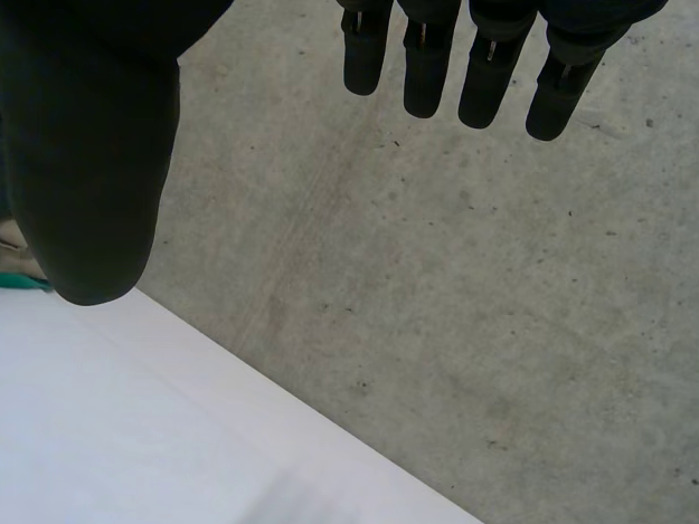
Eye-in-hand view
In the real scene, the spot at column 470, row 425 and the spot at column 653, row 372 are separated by 253 millimetres, point to point.
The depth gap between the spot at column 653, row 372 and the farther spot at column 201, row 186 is 168 millimetres.
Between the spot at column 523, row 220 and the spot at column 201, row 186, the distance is 520 millimetres.
